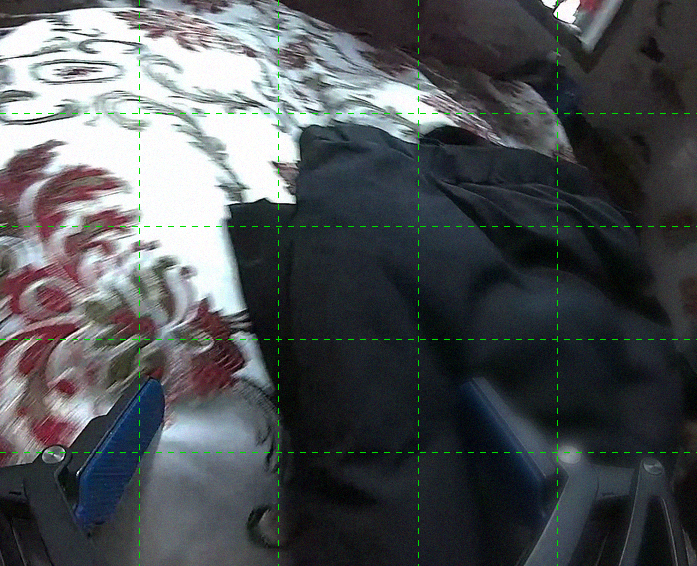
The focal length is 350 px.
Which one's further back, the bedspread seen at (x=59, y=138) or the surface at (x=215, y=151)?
The surface at (x=215, y=151)

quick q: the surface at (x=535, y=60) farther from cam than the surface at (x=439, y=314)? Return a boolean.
True

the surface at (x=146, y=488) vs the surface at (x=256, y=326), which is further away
The surface at (x=256, y=326)

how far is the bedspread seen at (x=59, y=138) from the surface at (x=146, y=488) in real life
Approximately 15.4 centimeters

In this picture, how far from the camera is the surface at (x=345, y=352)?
Approximately 10.4 centimeters

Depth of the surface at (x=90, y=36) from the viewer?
Approximately 18.3 centimeters

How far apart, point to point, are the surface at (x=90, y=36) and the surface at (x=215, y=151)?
Approximately 19.9 centimeters

